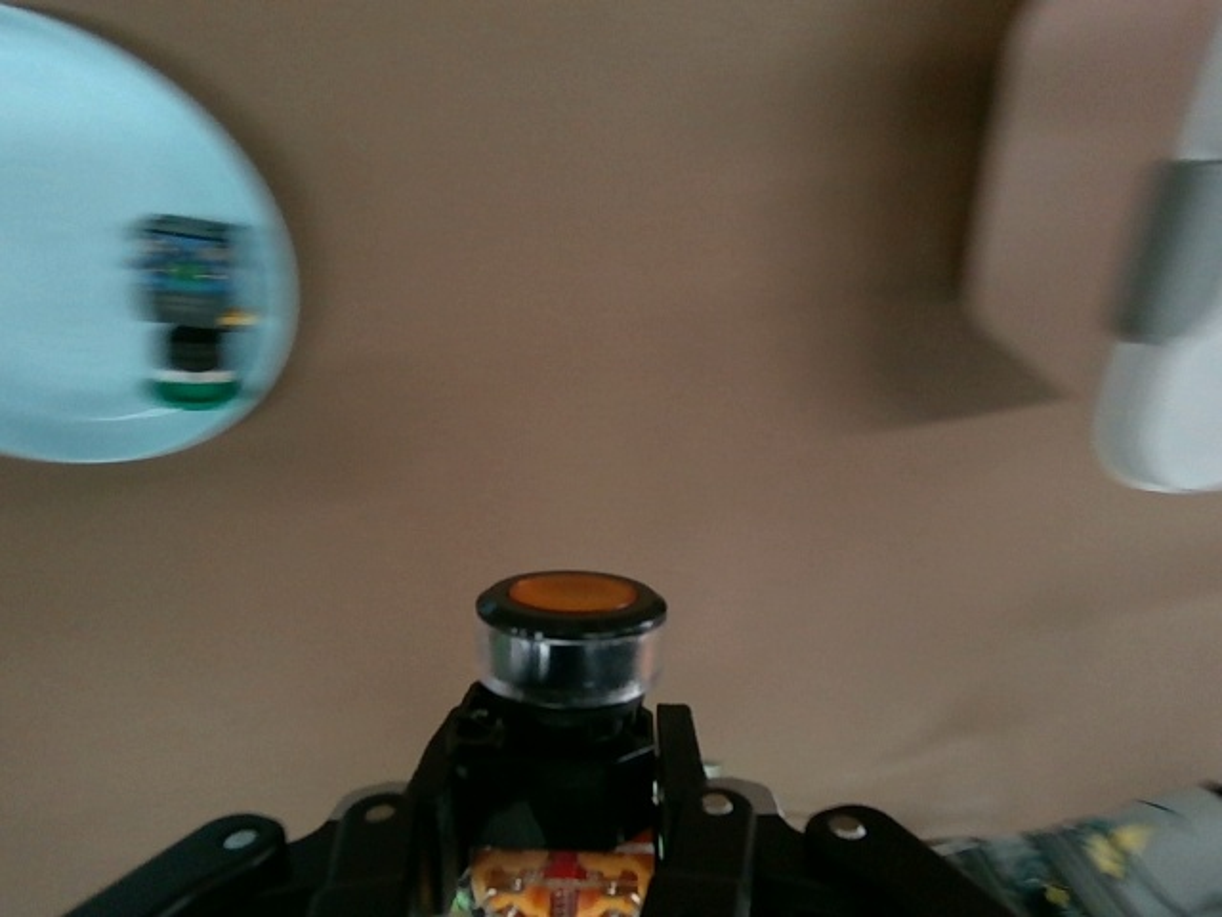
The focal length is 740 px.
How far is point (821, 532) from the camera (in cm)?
49.7
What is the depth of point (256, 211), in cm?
31.3
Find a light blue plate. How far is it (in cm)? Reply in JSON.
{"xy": [107, 148], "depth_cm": 29.3}
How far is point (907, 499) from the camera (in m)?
0.499
